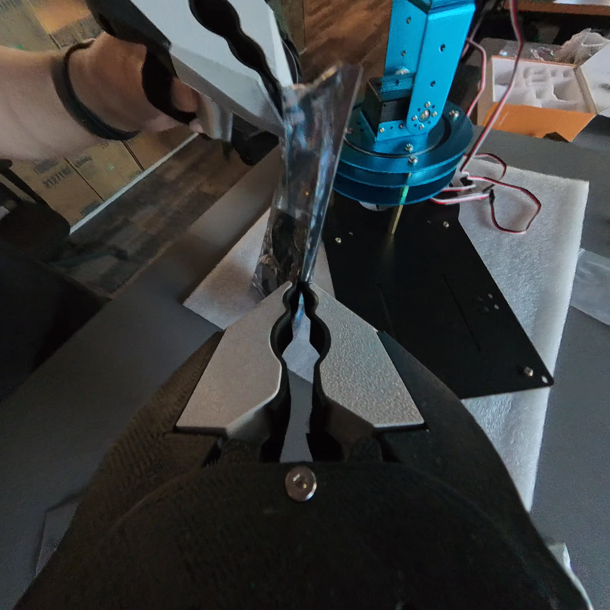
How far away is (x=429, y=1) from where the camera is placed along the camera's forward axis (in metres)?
0.138

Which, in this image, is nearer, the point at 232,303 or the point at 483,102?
the point at 232,303

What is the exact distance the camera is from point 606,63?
0.866 metres

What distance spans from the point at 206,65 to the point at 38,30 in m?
2.343

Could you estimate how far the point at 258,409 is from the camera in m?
0.068

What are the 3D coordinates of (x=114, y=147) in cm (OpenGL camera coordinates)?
(-144.6, 119.5, -194.3)

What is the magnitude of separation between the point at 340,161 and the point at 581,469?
0.841 feet

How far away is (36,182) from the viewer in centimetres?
161.7

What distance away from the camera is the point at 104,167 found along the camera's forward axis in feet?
6.330

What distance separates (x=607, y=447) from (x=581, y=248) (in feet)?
0.532

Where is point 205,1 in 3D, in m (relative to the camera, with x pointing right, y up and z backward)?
(-0.051, 0.156, -0.132)

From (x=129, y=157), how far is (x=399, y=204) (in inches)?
102.91

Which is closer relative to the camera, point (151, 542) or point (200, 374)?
point (151, 542)

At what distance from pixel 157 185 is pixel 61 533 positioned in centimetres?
249.9

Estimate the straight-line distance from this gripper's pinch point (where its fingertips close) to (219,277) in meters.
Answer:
0.123

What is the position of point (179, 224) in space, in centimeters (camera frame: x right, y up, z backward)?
(-91.0, 58.7, -185.9)

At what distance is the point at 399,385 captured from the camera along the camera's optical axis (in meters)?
0.074

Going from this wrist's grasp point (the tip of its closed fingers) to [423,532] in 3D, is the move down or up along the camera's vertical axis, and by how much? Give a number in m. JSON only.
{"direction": "down", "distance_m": 0.052}

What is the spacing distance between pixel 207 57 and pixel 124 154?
8.431 feet

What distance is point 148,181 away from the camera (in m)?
2.156

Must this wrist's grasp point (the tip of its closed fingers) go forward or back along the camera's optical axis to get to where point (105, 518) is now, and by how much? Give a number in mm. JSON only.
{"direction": "back", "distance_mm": 104}

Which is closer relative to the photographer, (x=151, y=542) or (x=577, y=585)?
(x=151, y=542)

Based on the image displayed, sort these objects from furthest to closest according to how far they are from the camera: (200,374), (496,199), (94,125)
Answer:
(496,199) > (94,125) > (200,374)

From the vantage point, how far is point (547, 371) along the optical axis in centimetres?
17.3

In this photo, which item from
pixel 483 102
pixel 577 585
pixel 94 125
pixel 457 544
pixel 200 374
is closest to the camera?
pixel 457 544

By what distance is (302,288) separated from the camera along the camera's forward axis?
12.7cm

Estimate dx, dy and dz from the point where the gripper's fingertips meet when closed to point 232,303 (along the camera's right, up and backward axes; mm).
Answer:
(-64, -12, -76)
